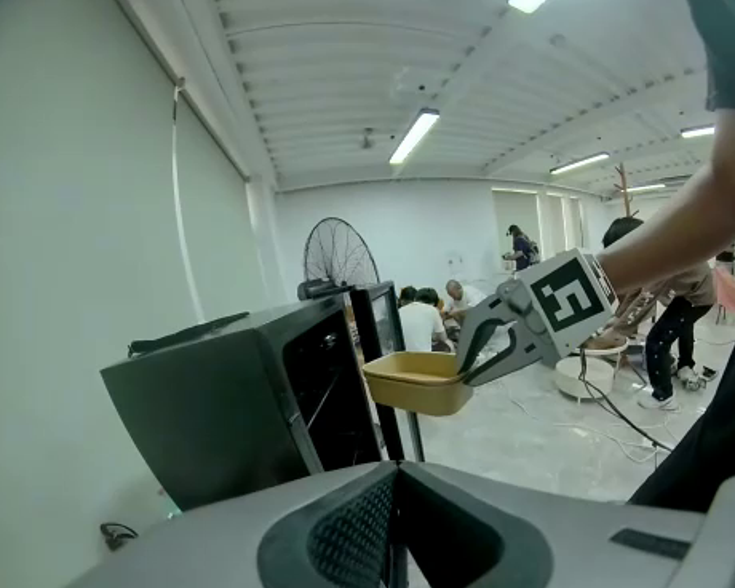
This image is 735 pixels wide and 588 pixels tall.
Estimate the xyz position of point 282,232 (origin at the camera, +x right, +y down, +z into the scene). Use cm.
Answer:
(-138.7, -102.2, 391.5)

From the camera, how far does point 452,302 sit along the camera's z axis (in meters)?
3.346

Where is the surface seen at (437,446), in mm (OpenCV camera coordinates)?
(428, 949, 1268)

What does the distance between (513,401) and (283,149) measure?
3.865 meters

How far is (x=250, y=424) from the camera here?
0.783 feet

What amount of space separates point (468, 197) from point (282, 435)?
4.974 m

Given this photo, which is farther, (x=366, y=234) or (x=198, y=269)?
(x=366, y=234)

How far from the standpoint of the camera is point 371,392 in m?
0.339

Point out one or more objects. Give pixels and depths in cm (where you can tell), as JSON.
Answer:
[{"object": "fridge", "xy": [246, 403], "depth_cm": 23.7}, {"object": "standing fan", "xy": [339, 258]}, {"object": "container", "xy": [419, 382], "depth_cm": 28.2}]

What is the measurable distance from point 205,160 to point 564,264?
7.713ft

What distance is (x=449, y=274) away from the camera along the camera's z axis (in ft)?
13.948

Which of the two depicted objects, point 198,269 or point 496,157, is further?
point 496,157

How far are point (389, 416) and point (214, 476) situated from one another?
458 millimetres

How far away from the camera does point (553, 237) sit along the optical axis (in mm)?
4463

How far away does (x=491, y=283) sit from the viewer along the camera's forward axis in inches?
162.87

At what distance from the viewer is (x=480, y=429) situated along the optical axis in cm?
132.7

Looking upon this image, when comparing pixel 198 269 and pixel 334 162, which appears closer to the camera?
pixel 198 269

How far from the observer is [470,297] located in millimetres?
2965
